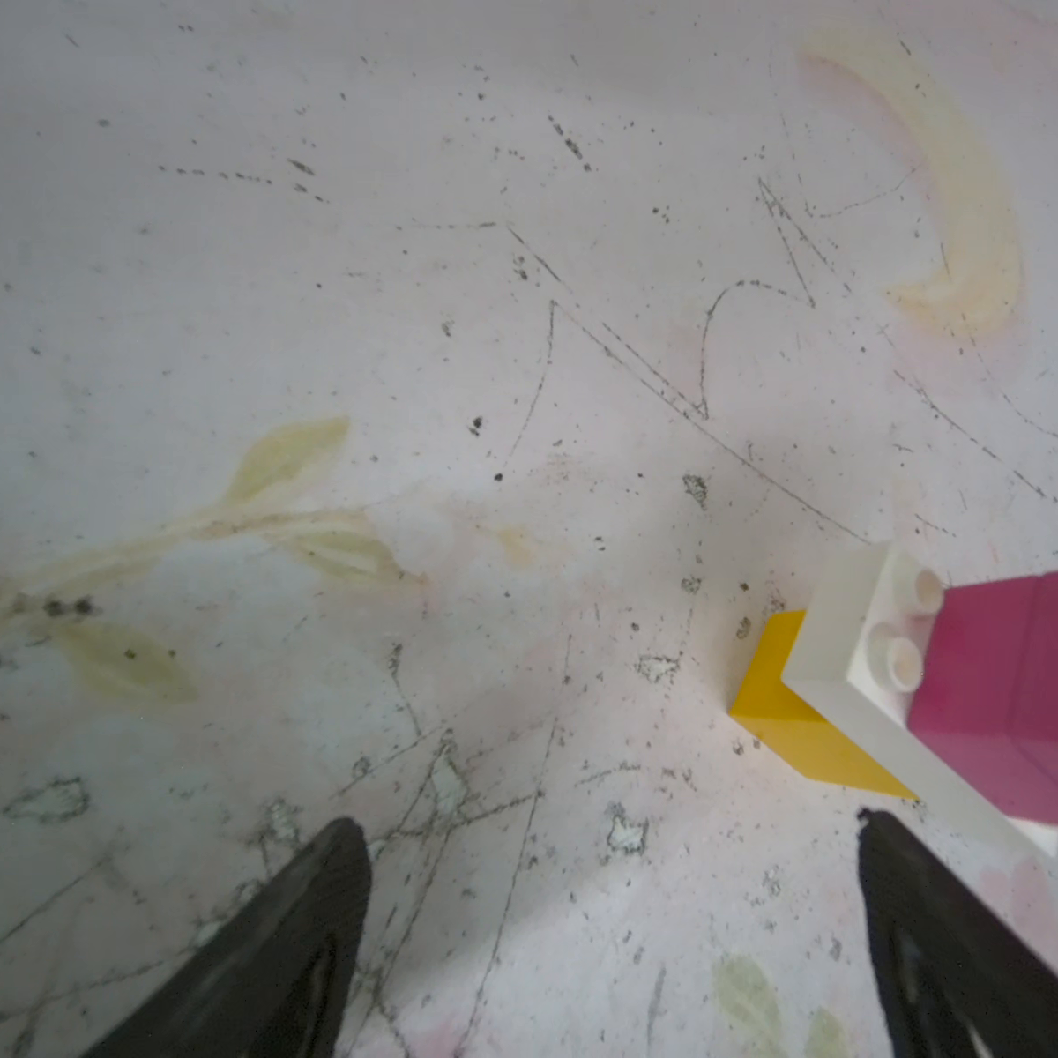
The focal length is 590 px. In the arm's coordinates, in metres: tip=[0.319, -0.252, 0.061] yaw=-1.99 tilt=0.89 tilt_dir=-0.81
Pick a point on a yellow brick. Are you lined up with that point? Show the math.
Yellow brick: pixel (768, 711)
Going straight down, the gripper lands at: (527, 817)
Offset right in the image: about 0.057 m
Offset up in the image: about 0.022 m
Image right, in the arm's axes = (cos(yaw), sin(yaw)) = (cos(-1.99), sin(-1.99)) = (-0.407, -0.913)
Image up, in the arm's axes = (-sin(yaw), cos(yaw)) = (0.913, -0.407)
Move = offset right * image right + offset up * image up = 0.057 * (-0.407, -0.913) + 0.022 * (0.913, -0.407) = (-0.003, -0.061) m
Goal = tip + move = (0.319, -0.252) + (-0.003, -0.061) = (0.316, -0.313) m
Distance to move = sqrt((-0.003)^2 + (-0.061)^2) = 0.061 m
Lined up (within 0.02 m)? 0.061 >= 0.02, so no
